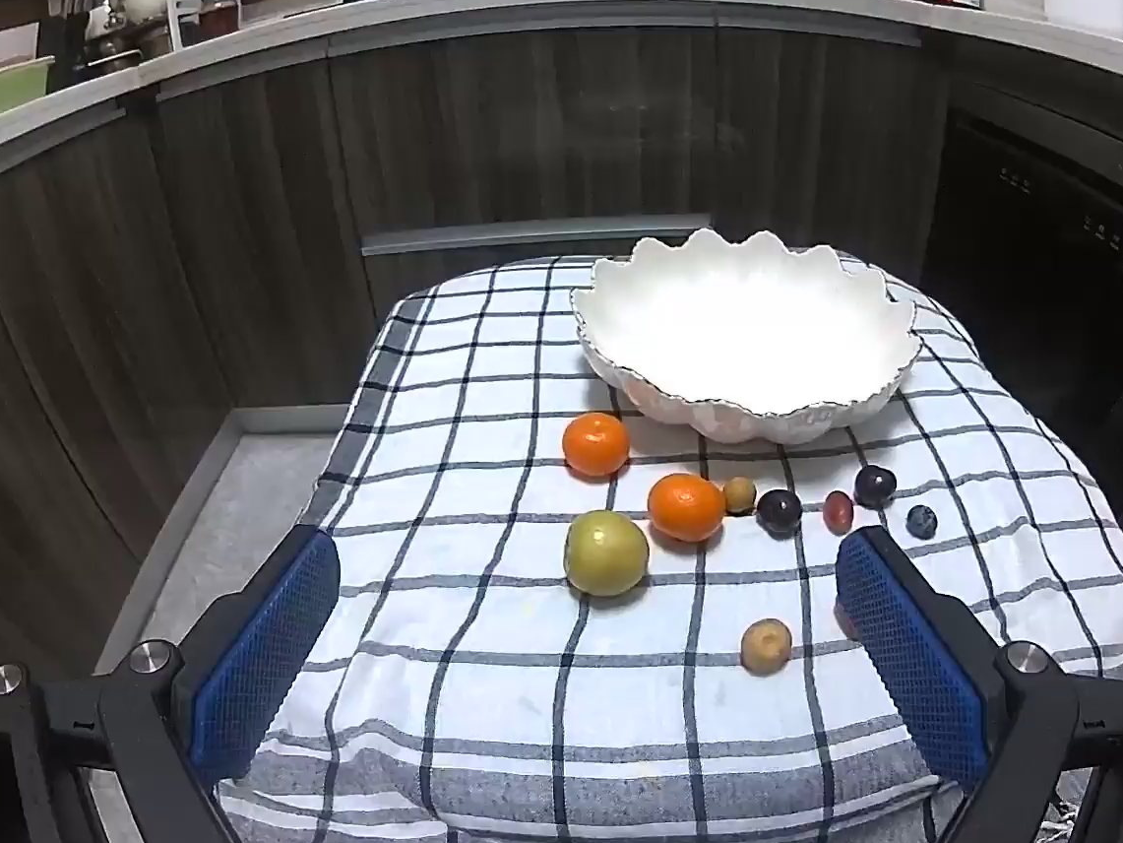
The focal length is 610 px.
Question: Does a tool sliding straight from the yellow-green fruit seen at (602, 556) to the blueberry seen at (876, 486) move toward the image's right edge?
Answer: yes

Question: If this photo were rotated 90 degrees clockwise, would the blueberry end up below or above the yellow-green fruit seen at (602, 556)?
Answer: below

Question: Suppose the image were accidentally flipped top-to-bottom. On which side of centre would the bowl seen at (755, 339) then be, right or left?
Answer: right

